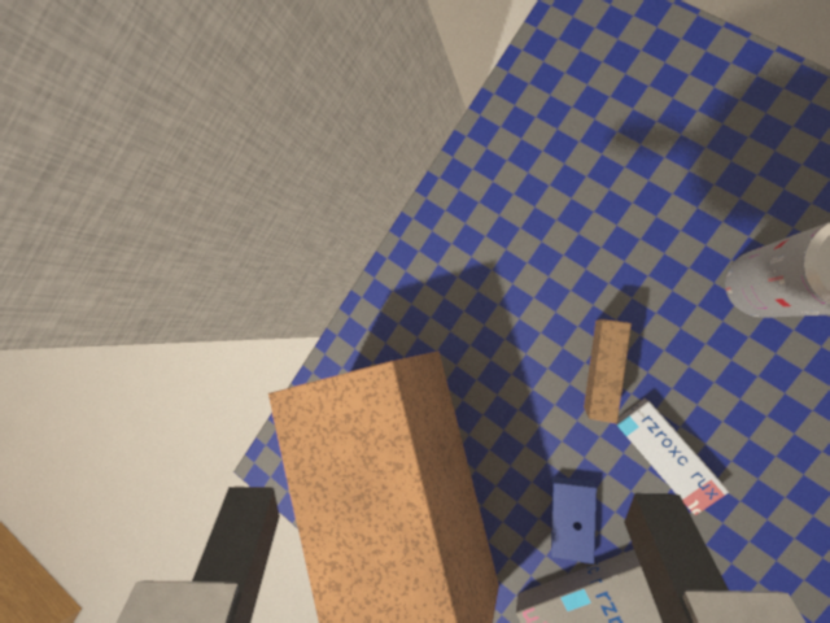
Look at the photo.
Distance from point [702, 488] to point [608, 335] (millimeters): 141
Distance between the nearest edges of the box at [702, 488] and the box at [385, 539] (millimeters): 130
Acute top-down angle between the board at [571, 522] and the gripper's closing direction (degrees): 88
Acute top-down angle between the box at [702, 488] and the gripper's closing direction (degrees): 49
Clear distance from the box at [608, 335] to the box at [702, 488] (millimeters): 9
